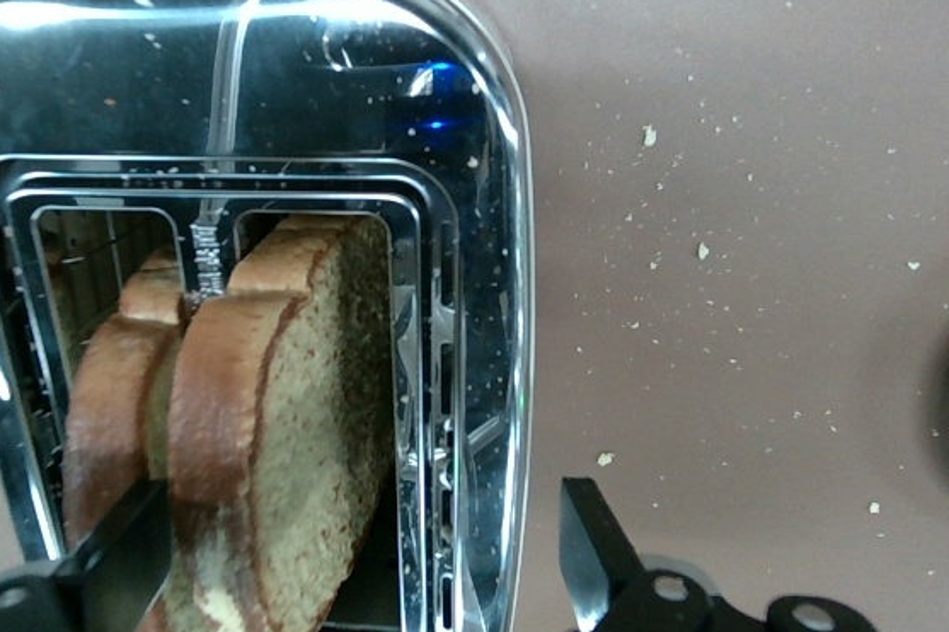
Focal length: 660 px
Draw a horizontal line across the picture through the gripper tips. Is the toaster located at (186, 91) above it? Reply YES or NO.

YES

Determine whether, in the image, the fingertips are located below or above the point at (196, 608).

above

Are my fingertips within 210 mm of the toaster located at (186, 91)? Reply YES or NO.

YES

